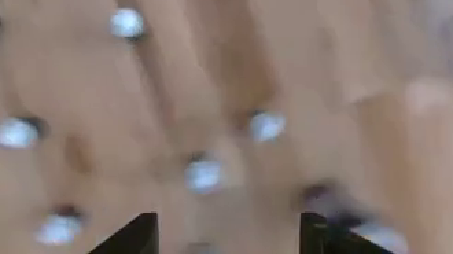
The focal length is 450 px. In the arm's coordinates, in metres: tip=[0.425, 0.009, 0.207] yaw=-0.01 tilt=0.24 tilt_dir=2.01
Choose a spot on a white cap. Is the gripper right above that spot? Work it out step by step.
White cap: at (126, 22)
Going straight down, the gripper lands at: (233, 138)
Offset right in the image ≈ -0.066 m
Offset up in the image ≈ 0.073 m
Image right, in the arm's axes = (cos(yaw), sin(yaw)) = (cos(-0.01), sin(-0.01)) = (1.000, -0.010)
Image up, in the arm's axes = (-sin(yaw), cos(yaw)) = (0.010, 1.000)
Move = offset right * image right + offset up * image up = -0.066 * (1.000, -0.010) + 0.073 * (0.010, 1.000) = (-0.065, 0.074) m
Target = tip + move = (0.425, 0.009) + (-0.065, 0.074) = (0.360, 0.083) m
Distance to move = sqrt((-0.065)^2 + 0.074^2) = 0.098 m
Lined up (within 0.02 m)? 0.098 >= 0.02, so no
